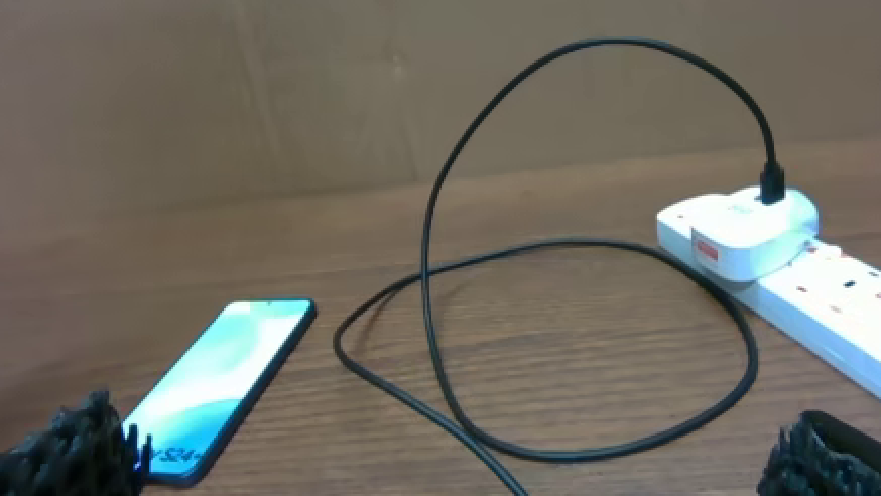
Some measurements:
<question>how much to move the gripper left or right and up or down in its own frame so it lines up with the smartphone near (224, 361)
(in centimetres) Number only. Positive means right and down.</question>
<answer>(-16.0, 19.7)</answer>
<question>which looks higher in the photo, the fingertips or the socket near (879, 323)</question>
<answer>the socket near (879, 323)</answer>
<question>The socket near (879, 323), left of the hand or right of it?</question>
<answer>right</answer>
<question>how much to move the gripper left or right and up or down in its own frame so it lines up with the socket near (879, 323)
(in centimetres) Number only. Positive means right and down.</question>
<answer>(20.1, 11.7)</answer>
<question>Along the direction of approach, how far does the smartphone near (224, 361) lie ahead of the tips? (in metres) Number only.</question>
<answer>0.267</answer>
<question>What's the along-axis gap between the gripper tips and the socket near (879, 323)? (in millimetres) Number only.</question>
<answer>198</answer>
